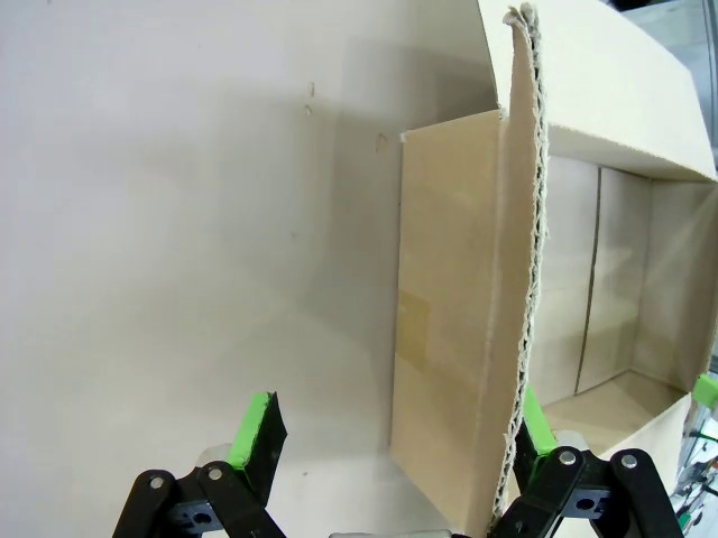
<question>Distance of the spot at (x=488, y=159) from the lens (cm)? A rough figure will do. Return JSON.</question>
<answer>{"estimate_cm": 17}</answer>
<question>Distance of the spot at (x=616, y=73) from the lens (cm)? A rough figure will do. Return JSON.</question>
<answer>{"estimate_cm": 22}</answer>
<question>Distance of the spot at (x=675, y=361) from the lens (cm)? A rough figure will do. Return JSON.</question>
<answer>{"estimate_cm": 37}</answer>
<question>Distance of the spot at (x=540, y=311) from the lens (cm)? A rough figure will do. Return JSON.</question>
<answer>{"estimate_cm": 34}</answer>
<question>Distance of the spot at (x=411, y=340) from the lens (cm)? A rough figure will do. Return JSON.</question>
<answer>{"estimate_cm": 26}</answer>
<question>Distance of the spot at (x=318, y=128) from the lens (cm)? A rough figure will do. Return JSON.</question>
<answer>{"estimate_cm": 24}</answer>
